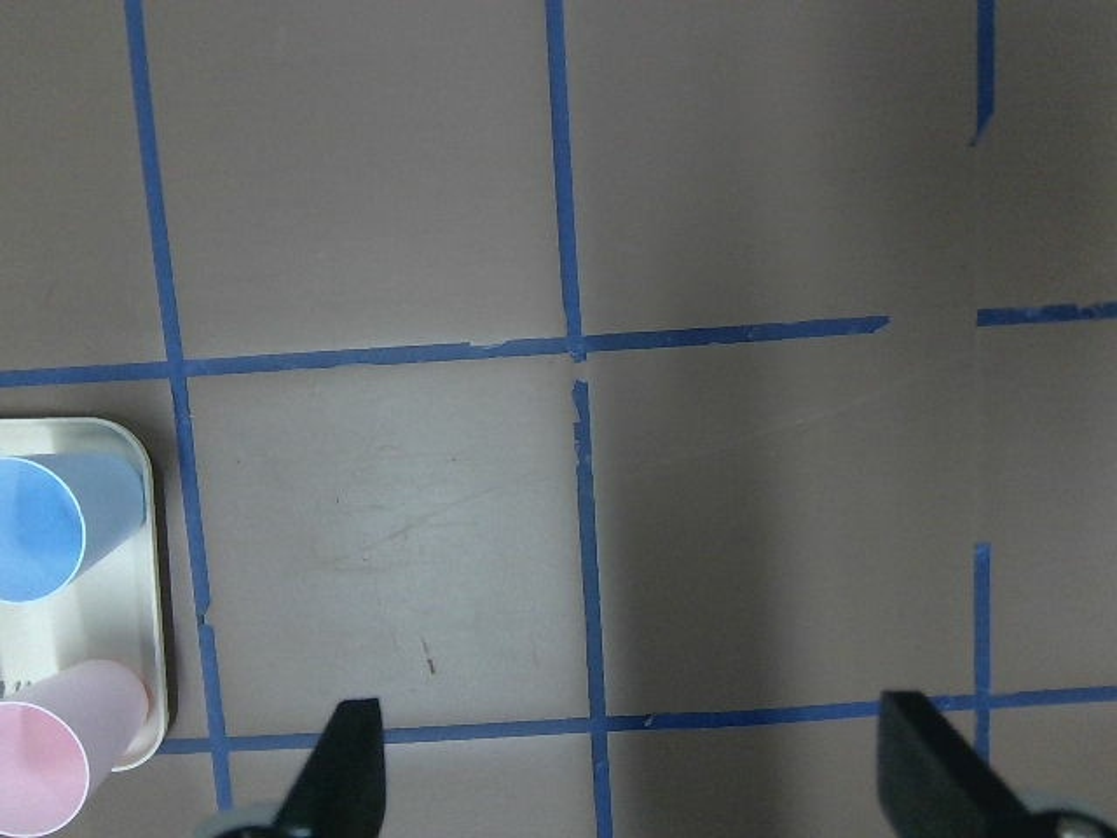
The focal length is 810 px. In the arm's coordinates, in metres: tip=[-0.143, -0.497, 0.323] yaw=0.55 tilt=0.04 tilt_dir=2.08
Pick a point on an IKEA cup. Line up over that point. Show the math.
IKEA cup: at (44, 522)
Going straight down, the gripper lands at: (587, 475)
Error right in the picture ≈ -0.316 m
Error up in the picture ≈ -0.018 m
Picture right, in the arm's axes = (cos(yaw), sin(yaw)) = (cos(0.55), sin(0.55)) = (0.853, 0.523)
Picture up, in the arm's axes = (-sin(yaw), cos(yaw)) = (-0.523, 0.853)
Move = error right · picture right + error up · picture up = -0.316 · (0.853, 0.523) + (-0.018) · (-0.523, 0.853) = (-0.260, -0.181) m
Goal = tip + move = (-0.143, -0.497) + (-0.260, -0.181) = (-0.403, -0.678) m
Distance to move = √((-0.260)² + (-0.181)²) = 0.317 m
Lined up before the move (within 0.02 m)? 0.317 ≥ 0.02, so no
